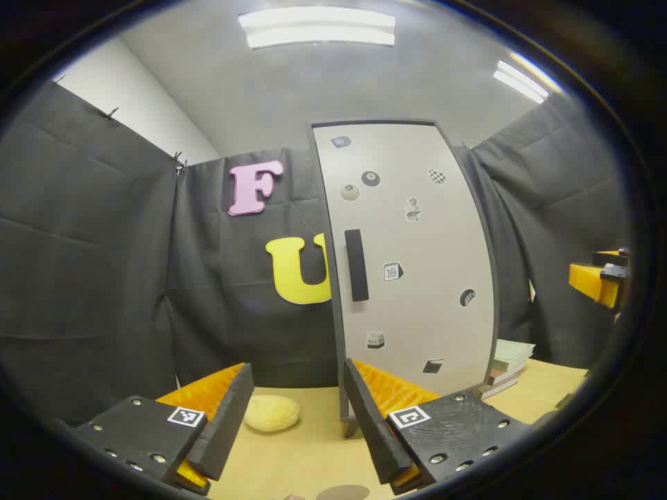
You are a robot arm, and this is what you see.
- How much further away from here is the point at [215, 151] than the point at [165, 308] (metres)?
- 1.531 m
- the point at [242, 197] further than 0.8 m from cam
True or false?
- true
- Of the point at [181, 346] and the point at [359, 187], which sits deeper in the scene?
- the point at [181, 346]
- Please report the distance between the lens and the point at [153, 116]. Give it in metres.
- 1.041 m
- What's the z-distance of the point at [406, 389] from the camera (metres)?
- 0.096 m
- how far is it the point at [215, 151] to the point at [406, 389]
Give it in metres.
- 3.114 m
